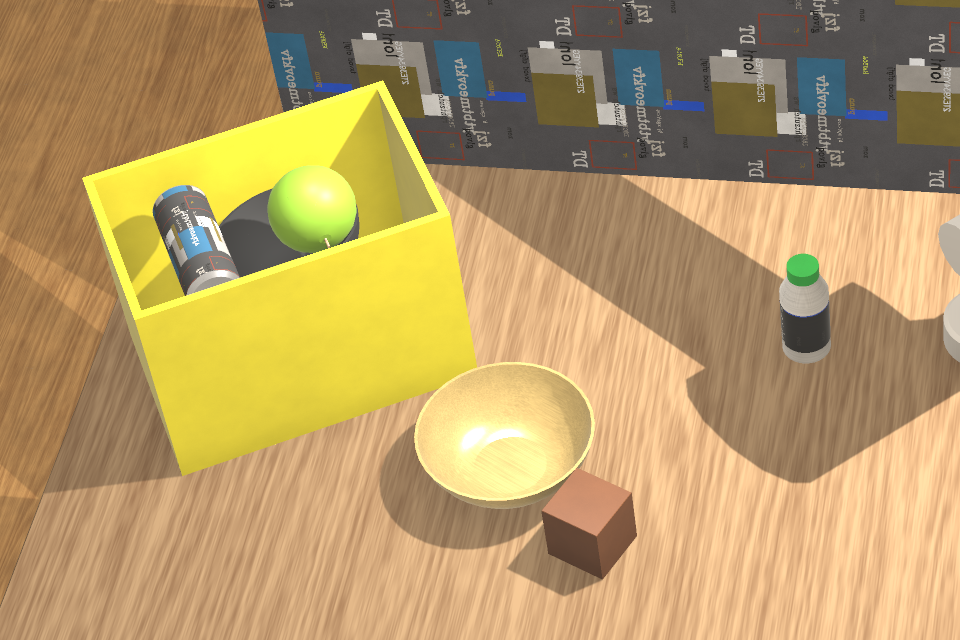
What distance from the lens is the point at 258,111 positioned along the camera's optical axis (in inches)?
171.33

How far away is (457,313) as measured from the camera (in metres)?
2.68

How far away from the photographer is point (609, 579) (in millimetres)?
2560

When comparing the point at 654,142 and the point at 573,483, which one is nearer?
the point at 573,483

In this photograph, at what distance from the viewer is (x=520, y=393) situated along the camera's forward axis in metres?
2.69

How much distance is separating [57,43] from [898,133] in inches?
67.69

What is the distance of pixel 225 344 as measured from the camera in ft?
8.54

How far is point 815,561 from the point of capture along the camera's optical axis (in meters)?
2.55

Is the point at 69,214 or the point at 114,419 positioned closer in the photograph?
the point at 114,419

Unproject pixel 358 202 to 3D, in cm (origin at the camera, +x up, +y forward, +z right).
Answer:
(11.6, 280.5, -12.0)

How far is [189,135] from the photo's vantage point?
4333 millimetres

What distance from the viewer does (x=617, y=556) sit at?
256.9 centimetres

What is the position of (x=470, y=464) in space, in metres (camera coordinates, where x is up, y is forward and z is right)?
(-0.135, 2.664, -0.009)

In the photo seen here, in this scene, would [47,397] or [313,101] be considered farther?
[47,397]

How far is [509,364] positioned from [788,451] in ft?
0.90

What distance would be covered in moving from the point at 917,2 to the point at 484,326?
671 mm

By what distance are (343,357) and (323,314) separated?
2.54 inches
